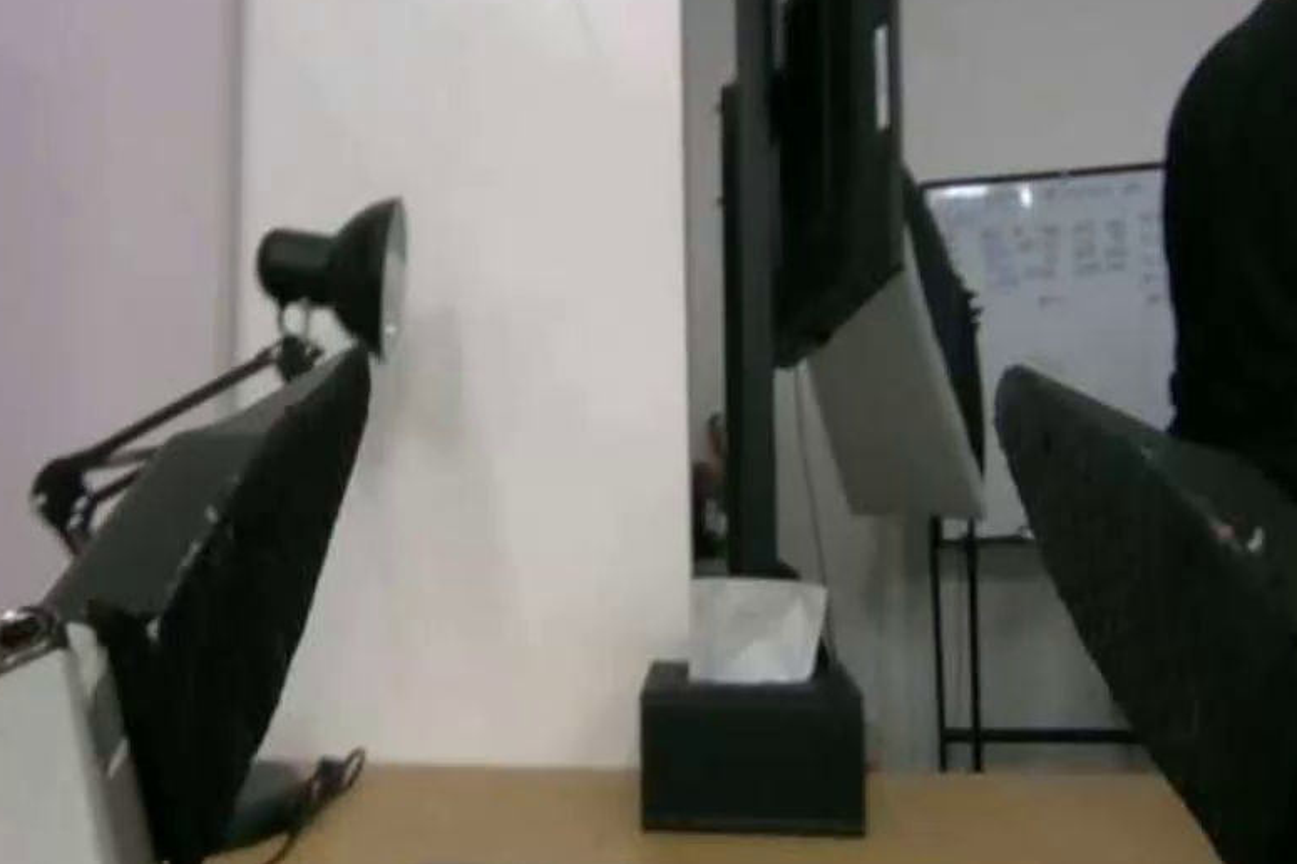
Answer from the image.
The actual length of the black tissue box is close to 193 mm.
